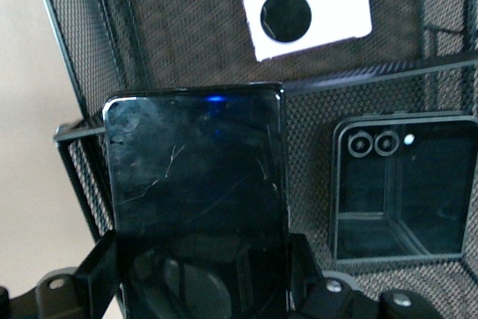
In the robot's view, is the folded black phone at 405,187 wider than 200 mm? True or false?

False.

Given that the long black phone at 195,201 won't move, must the folded black phone at 405,187 go left or right to reach it?

left

